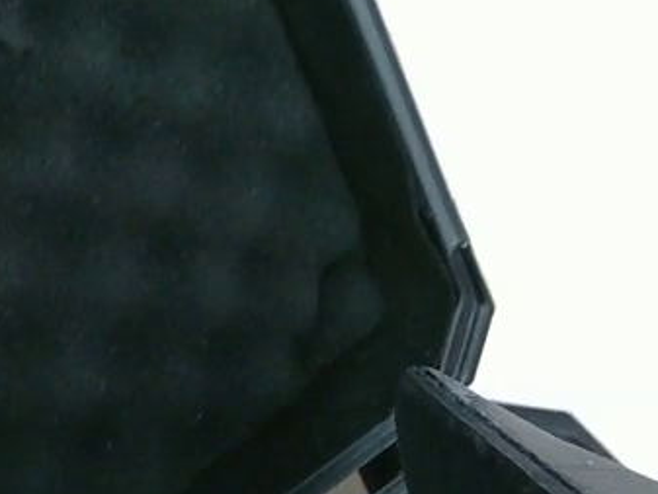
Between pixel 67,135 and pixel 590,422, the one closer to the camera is pixel 67,135.
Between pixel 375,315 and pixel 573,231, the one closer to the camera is pixel 375,315.
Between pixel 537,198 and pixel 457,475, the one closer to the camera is pixel 457,475.
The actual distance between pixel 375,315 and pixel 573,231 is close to 0.109 metres.
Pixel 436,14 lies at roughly 0.302 metres from the camera.
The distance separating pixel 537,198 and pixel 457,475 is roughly 0.155 metres.
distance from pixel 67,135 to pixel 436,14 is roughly 0.187 metres
